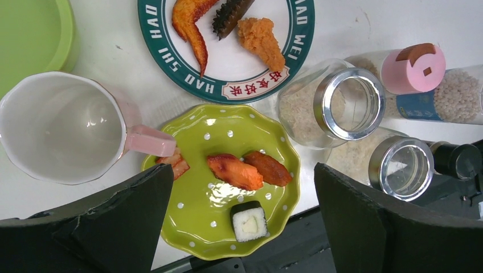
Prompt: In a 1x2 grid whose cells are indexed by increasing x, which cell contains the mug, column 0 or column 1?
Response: column 0

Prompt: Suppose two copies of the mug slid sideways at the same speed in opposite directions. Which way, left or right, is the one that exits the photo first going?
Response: left

